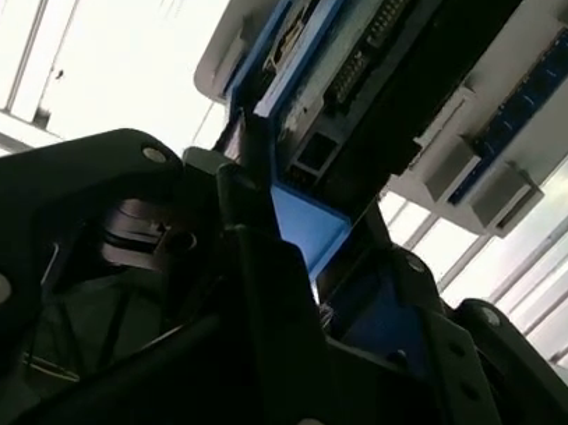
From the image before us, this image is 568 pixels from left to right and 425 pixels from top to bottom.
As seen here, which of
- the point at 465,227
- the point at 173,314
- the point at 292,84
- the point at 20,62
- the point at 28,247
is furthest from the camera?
the point at 465,227

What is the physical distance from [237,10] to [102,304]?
1188mm

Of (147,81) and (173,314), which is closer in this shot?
(173,314)

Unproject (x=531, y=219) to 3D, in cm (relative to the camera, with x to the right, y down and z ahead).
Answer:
(15.7, 0.4, 35.8)

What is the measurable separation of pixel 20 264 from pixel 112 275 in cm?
3.7

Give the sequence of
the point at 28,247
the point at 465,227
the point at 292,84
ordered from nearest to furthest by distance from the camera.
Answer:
the point at 28,247
the point at 292,84
the point at 465,227

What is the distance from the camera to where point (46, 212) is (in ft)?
0.266

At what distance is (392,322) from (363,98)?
0.147 ft

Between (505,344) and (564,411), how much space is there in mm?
16

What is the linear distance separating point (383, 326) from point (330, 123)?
4.3 centimetres

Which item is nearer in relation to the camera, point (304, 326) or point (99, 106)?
point (304, 326)

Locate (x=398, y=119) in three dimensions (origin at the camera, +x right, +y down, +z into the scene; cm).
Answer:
(2.3, -1.9, 11.2)

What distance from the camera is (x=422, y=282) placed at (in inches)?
4.74

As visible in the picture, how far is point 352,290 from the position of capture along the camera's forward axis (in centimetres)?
13.1

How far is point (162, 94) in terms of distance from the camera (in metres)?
0.307

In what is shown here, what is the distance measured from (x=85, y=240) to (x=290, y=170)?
0.045 m

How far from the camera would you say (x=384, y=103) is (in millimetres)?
110

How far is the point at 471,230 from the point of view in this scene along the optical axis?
1.152ft

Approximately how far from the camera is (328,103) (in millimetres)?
114

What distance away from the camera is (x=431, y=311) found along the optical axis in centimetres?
11.1

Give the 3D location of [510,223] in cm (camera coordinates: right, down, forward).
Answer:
(12.9, 0.6, 32.2)

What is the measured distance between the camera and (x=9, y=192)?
0.079 m

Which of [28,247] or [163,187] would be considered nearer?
[28,247]
